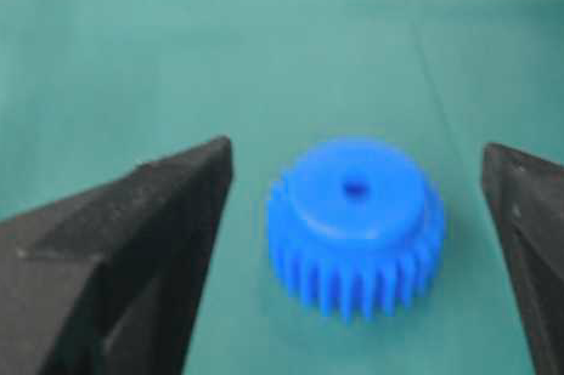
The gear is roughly 7.9 cm across.
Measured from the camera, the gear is 32.6 cm away.
